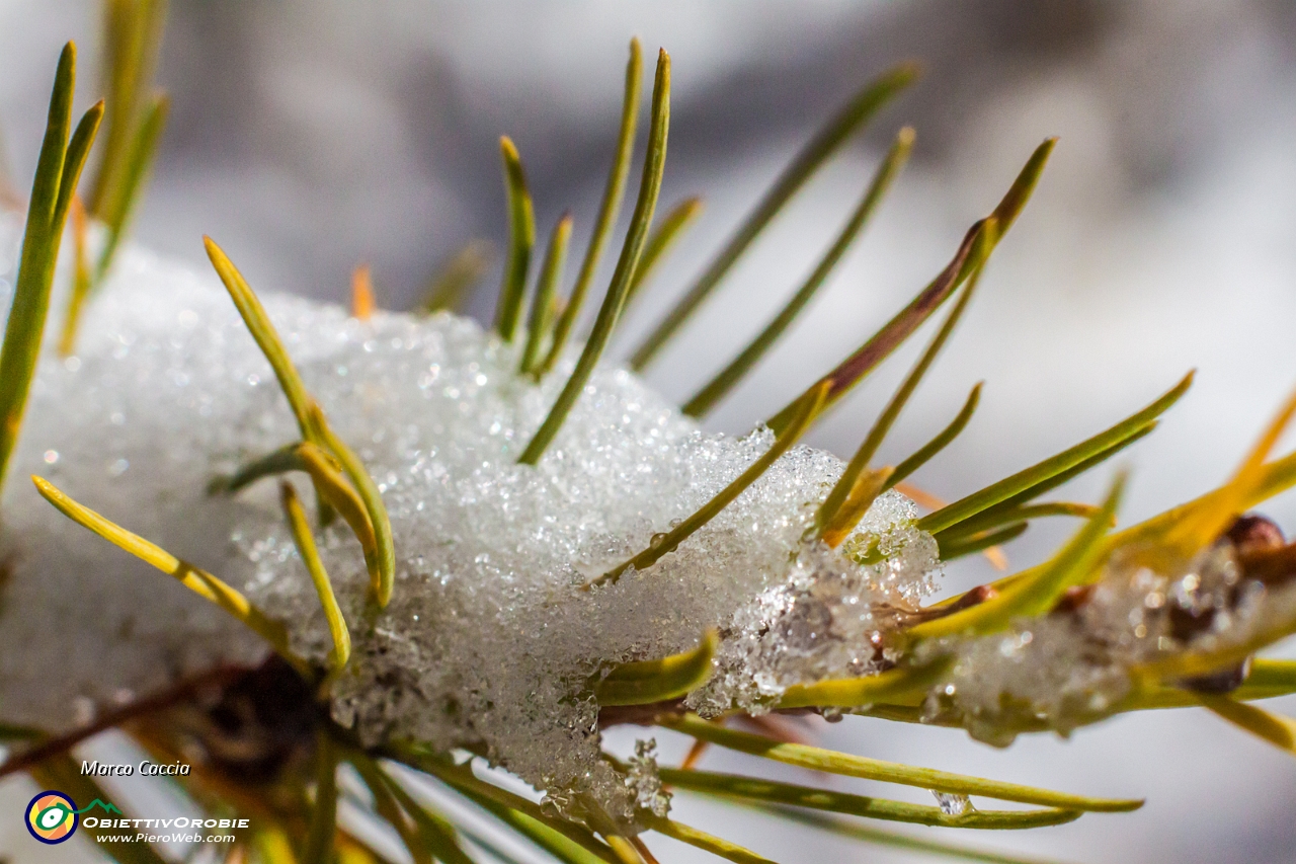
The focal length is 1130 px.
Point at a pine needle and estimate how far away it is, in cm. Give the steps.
Pixel: (887, 770)
Edge pixels: (657, 723), (1135, 808)
Size in the image = √((1135 - 657)² + (808 - 723)²) = 485 px
Real size ≈ 3.2 cm
Distance = focal length × real size / size in the image = 1130 × 3.2 / 485 = 7.5 cm
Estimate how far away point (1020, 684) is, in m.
0.064
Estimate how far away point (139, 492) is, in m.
0.106
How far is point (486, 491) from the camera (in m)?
0.092
